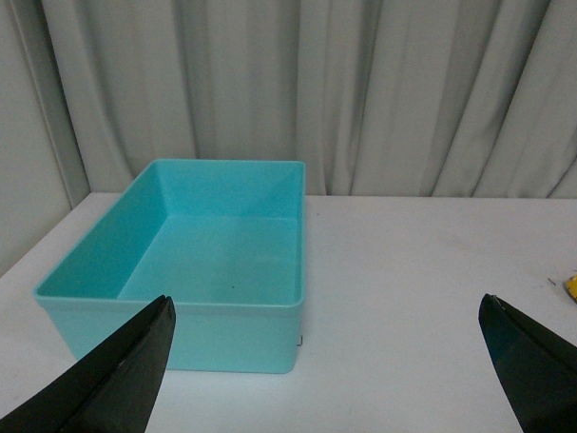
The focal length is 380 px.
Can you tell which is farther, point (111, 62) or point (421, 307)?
point (111, 62)

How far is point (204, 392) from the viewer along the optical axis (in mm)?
356

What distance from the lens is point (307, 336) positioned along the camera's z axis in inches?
16.43

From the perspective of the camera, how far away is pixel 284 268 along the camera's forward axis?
52.4 cm

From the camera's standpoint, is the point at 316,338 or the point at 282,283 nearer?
the point at 316,338

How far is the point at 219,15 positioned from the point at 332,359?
447mm

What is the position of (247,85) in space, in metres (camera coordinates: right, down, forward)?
(-0.060, -0.191, 0.553)

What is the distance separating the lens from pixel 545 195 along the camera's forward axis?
619 mm

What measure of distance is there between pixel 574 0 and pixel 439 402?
0.524 meters

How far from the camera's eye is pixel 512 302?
474mm

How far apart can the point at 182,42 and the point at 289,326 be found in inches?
16.66

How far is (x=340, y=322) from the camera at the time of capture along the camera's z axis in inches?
17.17

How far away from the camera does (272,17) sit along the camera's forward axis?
1.682ft

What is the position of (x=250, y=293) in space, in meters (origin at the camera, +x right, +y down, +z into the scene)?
(-0.047, 0.096, 0.471)

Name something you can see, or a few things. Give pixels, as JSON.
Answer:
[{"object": "teal bin", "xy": [232, 337]}]

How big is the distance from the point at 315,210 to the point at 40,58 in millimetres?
475

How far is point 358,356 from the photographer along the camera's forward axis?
397 millimetres
